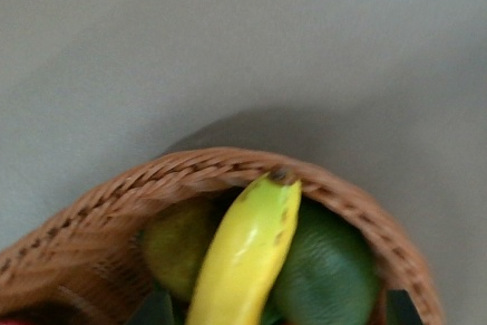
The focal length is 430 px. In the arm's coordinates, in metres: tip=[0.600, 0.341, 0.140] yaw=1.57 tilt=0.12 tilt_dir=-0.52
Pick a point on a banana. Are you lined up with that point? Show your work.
Banana: at (249, 248)
Going straight down, the gripper lands at: (290, 243)
Error right in the image ≈ -0.019 m
Error up in the image ≈ 0.001 m
Image right, in the arm's axes = (cos(yaw), sin(yaw)) = (cos(1.57), sin(1.57)) = (0.001, 1.000)
Image up, in the arm's axes = (-sin(yaw), cos(yaw)) = (-1.000, 0.001)
Move = error right × image right + error up × image up = -0.019 × (0.001, 1.000) + 0.001 × (-1.000, 0.001) = (-0.001, -0.019) m
Target = tip + move = (0.600, 0.341) + (-0.001, -0.019) = (0.599, 0.322) m
Distance to move = √((-0.001)² + (-0.019)²) = 0.019 m
Lined up (within 0.02 m)? 0.019 < 0.02, so yes
